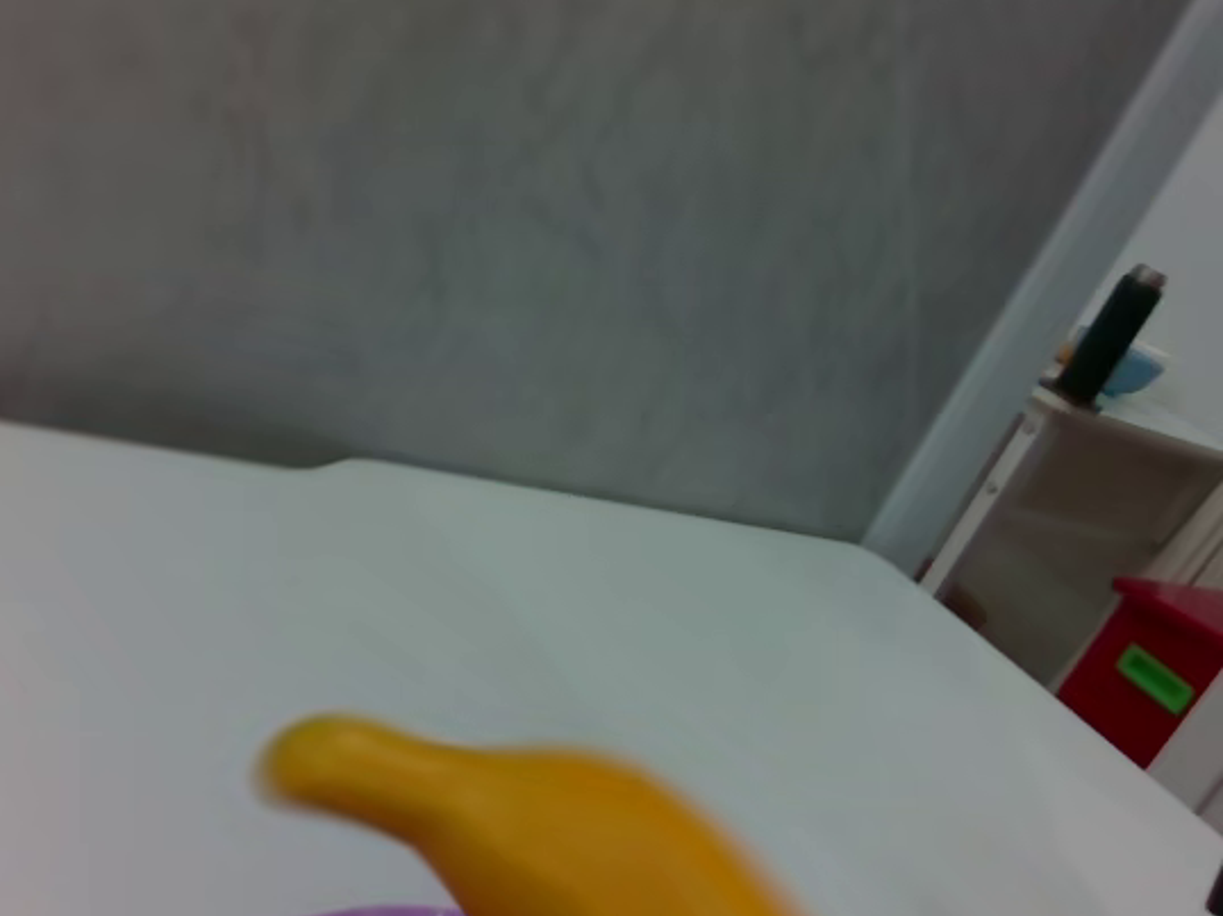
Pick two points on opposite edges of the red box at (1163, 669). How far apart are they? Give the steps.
Actual size ≈ 12.3 cm
Edge pixels: (1096, 634), (1203, 690)
Size in the image = √((1203 − 1096)² + (690 − 634)²) = 121 px
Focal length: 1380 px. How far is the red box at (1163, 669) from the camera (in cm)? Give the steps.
Depth = focal length × actual size ÷ size in the image = 1380 × 12.3 ÷ 121 = 140.3 cm
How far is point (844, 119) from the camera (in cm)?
64.1
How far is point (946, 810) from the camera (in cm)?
54.0
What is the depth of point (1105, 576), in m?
1.834
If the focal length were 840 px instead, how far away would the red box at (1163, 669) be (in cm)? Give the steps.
Depth = focal length × actual size ÷ size in the image = 840 × 12.3 ÷ 121 = 85.4 cm
